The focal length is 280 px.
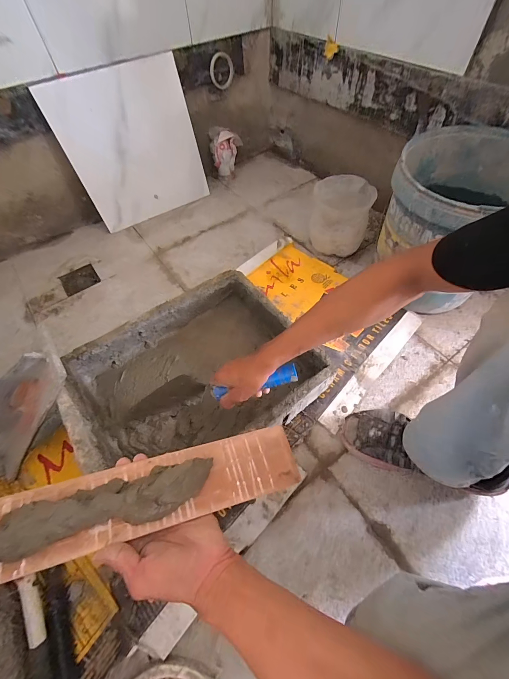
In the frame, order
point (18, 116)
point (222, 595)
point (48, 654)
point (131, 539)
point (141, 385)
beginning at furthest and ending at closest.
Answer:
point (18, 116), point (141, 385), point (48, 654), point (131, 539), point (222, 595)

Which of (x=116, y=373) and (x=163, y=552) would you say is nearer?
(x=163, y=552)

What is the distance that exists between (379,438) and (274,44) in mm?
1279

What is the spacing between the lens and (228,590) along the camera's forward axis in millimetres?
277

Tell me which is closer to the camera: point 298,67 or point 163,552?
point 163,552

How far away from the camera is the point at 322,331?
1.377ft

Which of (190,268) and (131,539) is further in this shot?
(190,268)

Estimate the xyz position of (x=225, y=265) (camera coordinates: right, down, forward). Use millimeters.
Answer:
(-89, -222, 859)

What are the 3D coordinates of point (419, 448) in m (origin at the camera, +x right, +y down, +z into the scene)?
(0.255, 0.168, 0.440)

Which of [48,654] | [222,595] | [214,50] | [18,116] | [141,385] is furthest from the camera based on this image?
[214,50]

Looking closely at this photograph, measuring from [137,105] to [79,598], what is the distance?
1.191 meters

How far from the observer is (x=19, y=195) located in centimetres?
87.6

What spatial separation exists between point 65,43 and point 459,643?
1825 millimetres

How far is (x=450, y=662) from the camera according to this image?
243 mm

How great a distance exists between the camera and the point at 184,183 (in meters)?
1.123

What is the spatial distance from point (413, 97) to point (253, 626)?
3.451ft

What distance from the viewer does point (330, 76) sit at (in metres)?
0.870

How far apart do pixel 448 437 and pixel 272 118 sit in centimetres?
126.5

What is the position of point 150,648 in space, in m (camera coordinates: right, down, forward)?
(-0.158, 0.470, 0.432)

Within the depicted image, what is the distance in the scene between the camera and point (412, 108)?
2.372 ft

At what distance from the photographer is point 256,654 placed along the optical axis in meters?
0.244

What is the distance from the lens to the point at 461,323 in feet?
2.404

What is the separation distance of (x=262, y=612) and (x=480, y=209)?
638 mm
